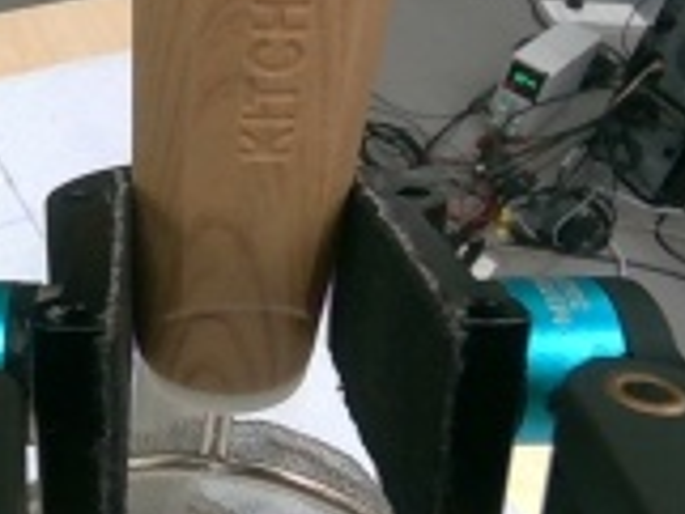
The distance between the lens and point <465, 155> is 180.0 centimeters.
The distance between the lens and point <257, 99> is 8.8 centimeters.
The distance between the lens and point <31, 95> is 56.7 centimeters.
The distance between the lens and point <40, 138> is 54.1 centimeters.
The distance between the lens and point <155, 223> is 9.8 centimeters.
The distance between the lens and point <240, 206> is 9.5 centimeters.
